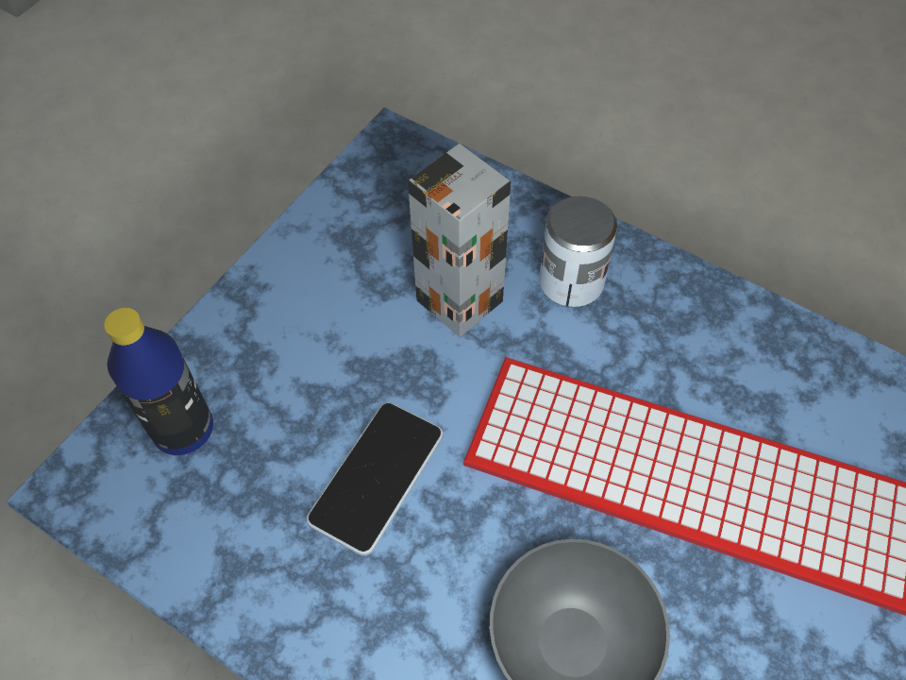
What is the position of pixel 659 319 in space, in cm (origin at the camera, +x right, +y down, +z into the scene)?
(22.9, -2.3, 102.9)

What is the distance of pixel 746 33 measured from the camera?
2201mm

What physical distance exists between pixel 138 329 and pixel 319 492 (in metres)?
0.249

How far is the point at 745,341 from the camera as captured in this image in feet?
3.323

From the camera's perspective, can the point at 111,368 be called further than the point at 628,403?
No

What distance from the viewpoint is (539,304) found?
1.041 metres

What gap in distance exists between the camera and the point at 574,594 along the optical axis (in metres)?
0.861

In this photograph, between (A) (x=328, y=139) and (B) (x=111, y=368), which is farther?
(A) (x=328, y=139)

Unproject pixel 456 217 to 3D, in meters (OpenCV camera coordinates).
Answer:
(0.003, -0.112, 0.848)

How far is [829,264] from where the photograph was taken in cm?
184.1

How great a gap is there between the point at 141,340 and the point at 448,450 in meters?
0.323

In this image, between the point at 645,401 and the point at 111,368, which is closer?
the point at 111,368

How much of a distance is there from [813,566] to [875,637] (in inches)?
3.18

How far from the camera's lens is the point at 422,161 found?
1.155 metres

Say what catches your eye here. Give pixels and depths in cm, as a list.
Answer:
- bowl (578, 616): 85.3 cm
- phone (375, 478): 92.3 cm

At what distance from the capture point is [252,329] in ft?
3.368

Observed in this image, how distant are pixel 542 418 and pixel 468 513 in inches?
4.83

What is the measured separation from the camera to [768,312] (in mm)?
1033
